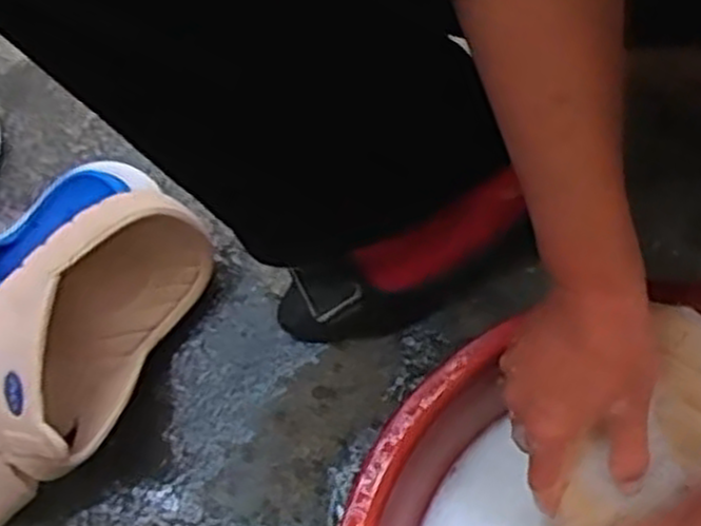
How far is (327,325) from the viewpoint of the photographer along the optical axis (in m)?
0.569

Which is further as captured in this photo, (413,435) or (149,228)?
(149,228)

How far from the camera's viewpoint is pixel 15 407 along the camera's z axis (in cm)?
51.2

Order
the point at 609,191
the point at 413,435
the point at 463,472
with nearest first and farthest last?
1. the point at 609,191
2. the point at 413,435
3. the point at 463,472

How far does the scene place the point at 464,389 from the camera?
0.472m

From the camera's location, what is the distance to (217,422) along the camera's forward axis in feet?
1.945

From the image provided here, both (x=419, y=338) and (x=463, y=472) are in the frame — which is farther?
(x=419, y=338)

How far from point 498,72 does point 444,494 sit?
0.288 meters

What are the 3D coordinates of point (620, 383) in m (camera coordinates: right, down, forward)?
(0.127, 0.056, 0.368)

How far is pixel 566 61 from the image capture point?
12.46 inches

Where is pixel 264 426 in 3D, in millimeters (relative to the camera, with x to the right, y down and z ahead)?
(-59, 117, 588)

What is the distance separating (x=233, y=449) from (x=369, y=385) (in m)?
0.104

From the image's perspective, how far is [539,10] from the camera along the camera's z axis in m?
0.310

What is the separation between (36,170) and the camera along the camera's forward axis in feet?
2.235

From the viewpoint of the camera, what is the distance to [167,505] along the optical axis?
57.7 centimetres

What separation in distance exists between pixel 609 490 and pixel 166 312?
0.330 meters

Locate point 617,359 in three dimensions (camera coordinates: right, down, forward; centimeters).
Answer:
(12.4, 4.5, 36.4)

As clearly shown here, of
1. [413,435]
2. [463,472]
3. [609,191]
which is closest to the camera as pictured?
[609,191]

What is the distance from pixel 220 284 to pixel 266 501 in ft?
0.531

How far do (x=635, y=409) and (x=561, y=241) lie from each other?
0.096 meters

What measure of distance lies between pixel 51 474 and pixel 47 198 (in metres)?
0.201

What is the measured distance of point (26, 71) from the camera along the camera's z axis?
27.86 inches
